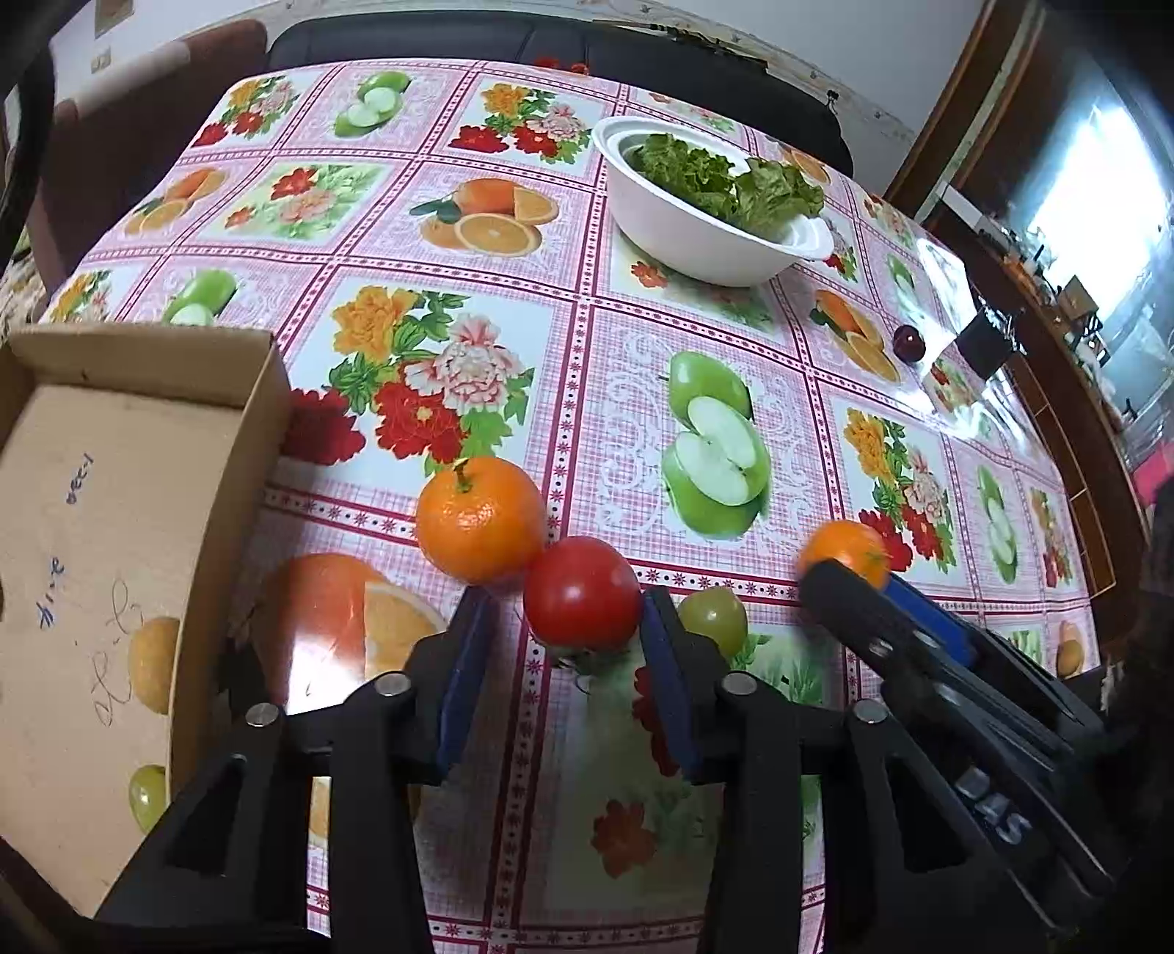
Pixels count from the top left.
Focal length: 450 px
<question>Starting your eye at the green fruit at (715, 614) in the image and moving it to the orange at (478, 511), does your gaze move left or right?</question>
<answer>left</answer>
<question>Which would be the incorrect pick if the instruction was 'take the one on the left in this view', the green fruit at (715, 614) or the orange at (478, 511)?</question>
<answer>the green fruit</answer>
